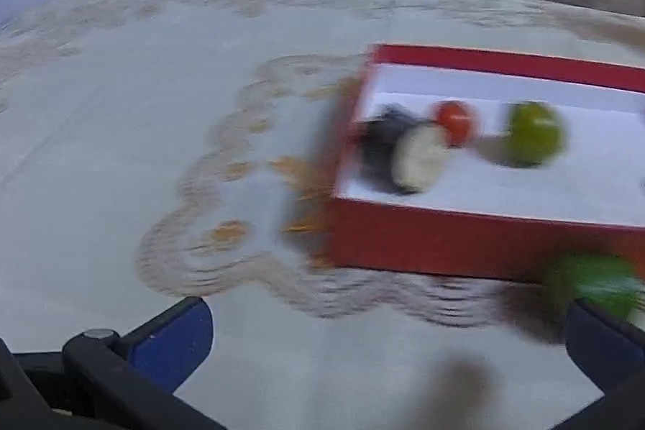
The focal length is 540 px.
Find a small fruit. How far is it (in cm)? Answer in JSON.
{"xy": [533, 136], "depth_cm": 27.8}
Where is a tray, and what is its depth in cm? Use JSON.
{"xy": [490, 218], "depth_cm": 19.8}
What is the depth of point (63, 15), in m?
0.548
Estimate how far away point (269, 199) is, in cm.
25.4
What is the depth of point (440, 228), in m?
0.202
